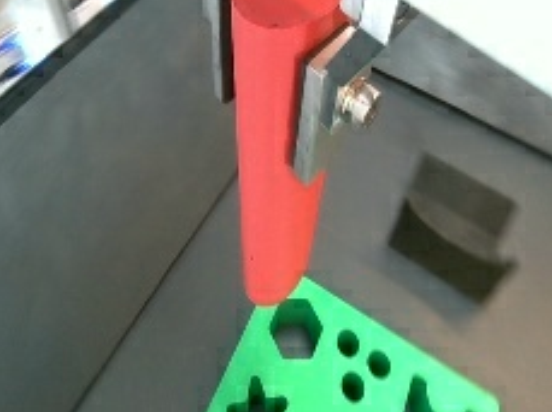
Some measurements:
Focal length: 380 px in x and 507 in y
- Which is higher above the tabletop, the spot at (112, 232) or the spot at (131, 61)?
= spot at (131, 61)
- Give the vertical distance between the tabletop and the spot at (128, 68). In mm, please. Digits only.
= 132
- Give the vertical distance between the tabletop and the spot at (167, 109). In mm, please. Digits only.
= 90
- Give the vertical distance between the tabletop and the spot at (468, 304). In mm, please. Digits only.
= 0
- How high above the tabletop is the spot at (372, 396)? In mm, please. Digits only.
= 50
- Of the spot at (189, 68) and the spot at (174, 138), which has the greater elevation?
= spot at (189, 68)
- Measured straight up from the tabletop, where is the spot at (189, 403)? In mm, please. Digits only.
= 0
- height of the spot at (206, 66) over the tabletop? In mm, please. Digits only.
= 90
